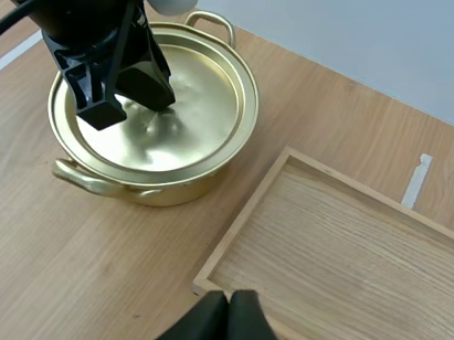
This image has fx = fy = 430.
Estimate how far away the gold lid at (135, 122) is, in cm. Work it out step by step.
True size ≈ 16.7 cm
Endpoints: (73, 158), (244, 62)
Size in the image = √((244 - 73)² + (158 - 62)²) = 196 px
Depth = focal length · true size / size in the image = 430 · 16.7 / 196 = 36.6 cm
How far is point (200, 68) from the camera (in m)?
0.386
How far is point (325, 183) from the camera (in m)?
0.414
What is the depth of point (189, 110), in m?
0.357
